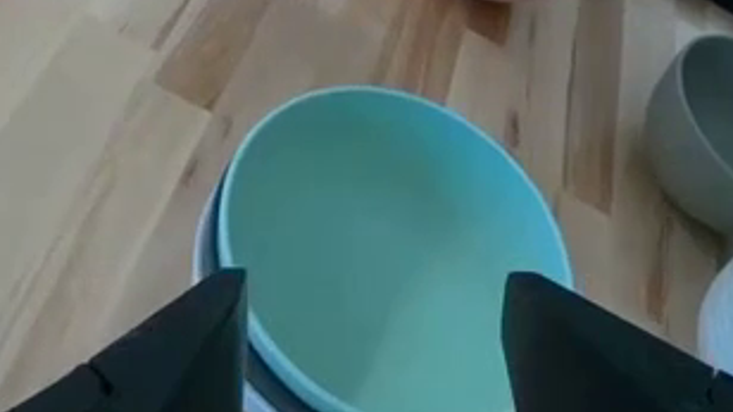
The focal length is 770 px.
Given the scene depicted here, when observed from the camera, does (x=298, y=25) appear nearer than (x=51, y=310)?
No

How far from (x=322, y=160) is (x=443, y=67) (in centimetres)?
22.0

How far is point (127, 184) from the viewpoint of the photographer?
391 millimetres

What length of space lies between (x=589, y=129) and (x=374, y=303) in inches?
11.49

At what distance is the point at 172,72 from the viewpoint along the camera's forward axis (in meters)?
0.437

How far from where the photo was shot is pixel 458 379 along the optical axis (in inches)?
12.27

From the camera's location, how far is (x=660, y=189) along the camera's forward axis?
0.570 metres

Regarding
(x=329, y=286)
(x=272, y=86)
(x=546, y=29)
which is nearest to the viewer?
(x=329, y=286)

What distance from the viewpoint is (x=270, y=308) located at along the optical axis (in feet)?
0.980

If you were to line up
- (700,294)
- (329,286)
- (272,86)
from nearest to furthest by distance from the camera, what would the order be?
(329,286) < (272,86) < (700,294)

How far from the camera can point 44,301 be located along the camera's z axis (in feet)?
1.137

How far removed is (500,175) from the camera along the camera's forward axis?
1.172 feet

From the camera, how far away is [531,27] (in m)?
0.599

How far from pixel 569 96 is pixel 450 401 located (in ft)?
1.119

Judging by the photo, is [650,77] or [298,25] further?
[650,77]

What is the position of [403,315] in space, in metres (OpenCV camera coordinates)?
(0.016, 0.048, 0.343)

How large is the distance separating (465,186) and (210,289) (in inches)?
10.81

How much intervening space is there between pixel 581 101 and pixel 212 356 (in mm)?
536

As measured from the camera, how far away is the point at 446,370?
12.51 inches

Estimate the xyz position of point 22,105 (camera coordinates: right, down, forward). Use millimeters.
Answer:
(-179, -52, 387)

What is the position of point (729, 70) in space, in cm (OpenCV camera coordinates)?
(26.6, -10.0, 57.7)

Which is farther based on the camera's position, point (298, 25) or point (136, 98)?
point (298, 25)

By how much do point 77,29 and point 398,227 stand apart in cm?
21.7
